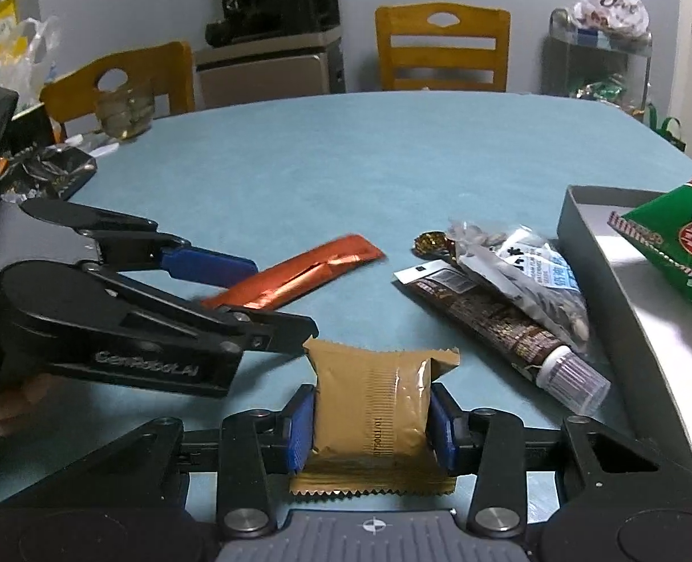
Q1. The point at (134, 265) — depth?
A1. 21.3cm

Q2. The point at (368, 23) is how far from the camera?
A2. 132.2cm

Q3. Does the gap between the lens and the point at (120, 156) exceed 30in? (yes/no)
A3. No

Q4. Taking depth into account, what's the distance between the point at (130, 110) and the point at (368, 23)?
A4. 105.8cm

